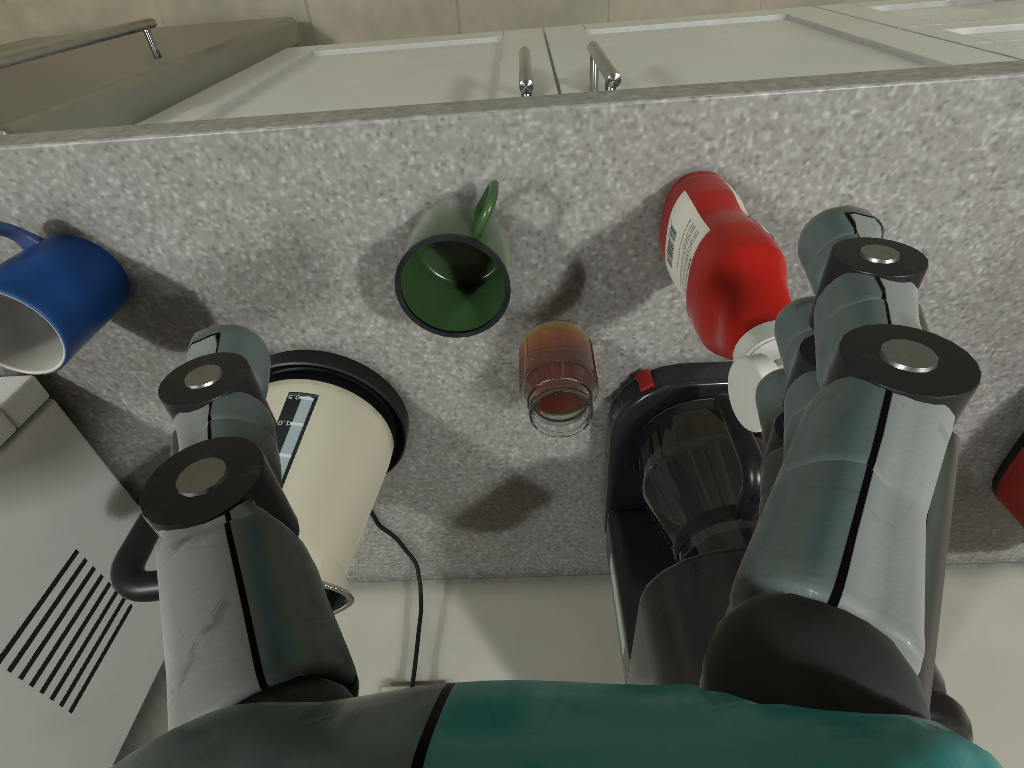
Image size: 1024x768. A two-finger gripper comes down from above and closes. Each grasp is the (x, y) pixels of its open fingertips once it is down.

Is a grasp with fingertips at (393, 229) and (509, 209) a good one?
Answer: Yes

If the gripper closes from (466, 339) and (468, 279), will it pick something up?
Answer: Yes

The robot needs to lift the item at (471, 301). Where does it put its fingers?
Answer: [[393, 253], [510, 238]]

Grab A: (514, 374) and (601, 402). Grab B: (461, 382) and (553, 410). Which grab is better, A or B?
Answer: A

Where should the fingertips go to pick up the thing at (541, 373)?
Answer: [[516, 369], [599, 405]]

